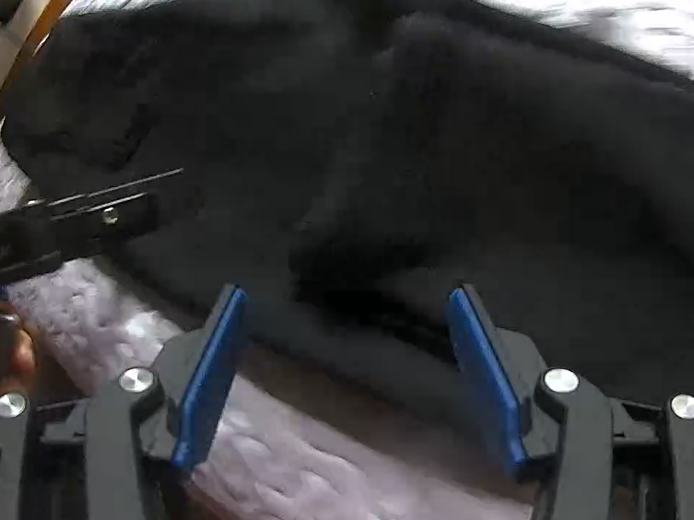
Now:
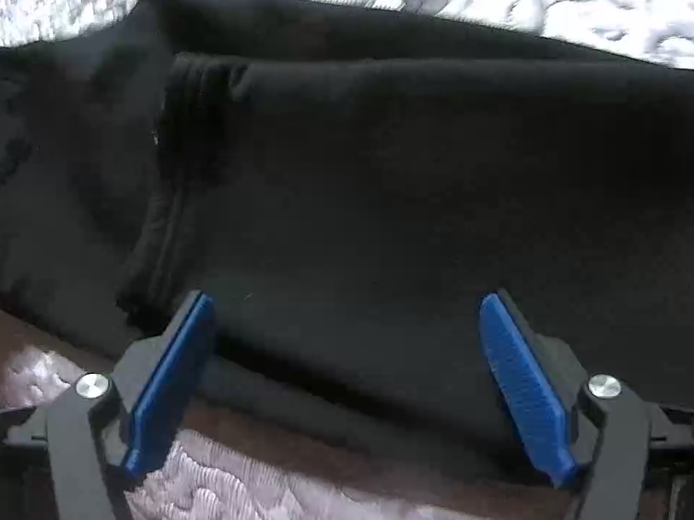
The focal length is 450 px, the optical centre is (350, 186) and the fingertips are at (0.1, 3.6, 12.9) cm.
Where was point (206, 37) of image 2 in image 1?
[384, 21]
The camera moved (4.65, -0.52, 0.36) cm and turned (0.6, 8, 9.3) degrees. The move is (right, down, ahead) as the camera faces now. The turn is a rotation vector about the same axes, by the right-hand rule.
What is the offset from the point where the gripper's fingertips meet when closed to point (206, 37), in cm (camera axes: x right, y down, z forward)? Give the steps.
In image 1: (384, 21)
Lens distortion: too large to triangulate
Estimated depth ≈ 21.4 cm
Right of the camera ≈ -7.4 cm
Down from the camera ≈ -7.7 cm
From the fingertips = (right, down, depth) - fingertips = (-7.4, -7.7, 21.4) - (0.1, 3.6, 12.9) = (-7.5, -11.3, 8.5) cm
Is that point where the fingertips would close? no
